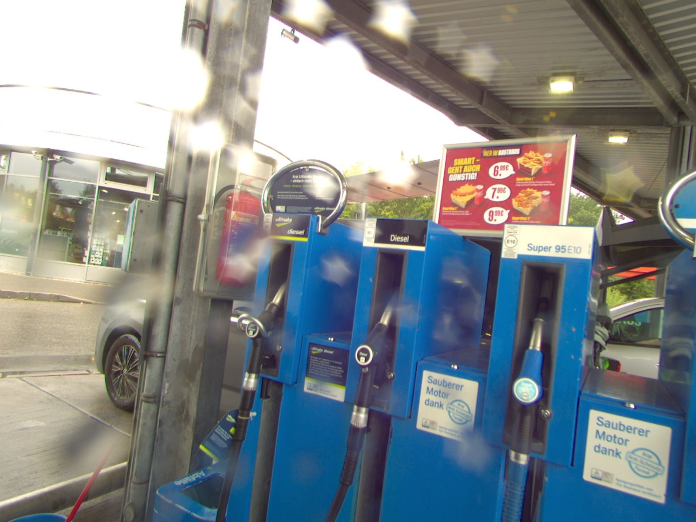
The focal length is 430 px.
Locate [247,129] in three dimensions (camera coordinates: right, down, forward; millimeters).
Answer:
(-457, -575, 2000)

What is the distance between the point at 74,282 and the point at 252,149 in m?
13.4

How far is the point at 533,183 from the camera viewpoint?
1282 mm

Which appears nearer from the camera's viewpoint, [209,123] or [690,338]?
[690,338]

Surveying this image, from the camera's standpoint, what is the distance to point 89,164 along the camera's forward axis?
14.3 meters

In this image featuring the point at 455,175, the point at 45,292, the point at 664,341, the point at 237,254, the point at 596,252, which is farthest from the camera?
the point at 45,292

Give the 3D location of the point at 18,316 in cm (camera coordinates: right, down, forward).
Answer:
(-574, 93, 773)

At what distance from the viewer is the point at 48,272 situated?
1334 cm

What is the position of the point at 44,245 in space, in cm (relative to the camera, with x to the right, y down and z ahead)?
(-944, -44, 1381)

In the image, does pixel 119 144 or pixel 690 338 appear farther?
pixel 119 144

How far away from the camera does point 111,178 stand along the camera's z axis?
53.8 feet

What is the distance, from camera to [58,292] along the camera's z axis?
1026cm

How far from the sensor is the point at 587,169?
126 cm

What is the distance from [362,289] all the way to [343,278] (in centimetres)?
15

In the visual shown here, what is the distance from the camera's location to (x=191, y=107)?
6.73ft

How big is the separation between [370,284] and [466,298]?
0.39 metres

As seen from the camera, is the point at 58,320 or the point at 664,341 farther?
the point at 58,320

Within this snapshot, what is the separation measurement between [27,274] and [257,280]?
1437 centimetres

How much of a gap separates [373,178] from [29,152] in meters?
10.5

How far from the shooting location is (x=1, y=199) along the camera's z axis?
14913 mm

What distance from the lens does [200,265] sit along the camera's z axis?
2.03m

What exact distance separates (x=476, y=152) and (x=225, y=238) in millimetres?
1047

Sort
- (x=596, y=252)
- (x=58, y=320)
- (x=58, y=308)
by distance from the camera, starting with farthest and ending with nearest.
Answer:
(x=58, y=308), (x=58, y=320), (x=596, y=252)
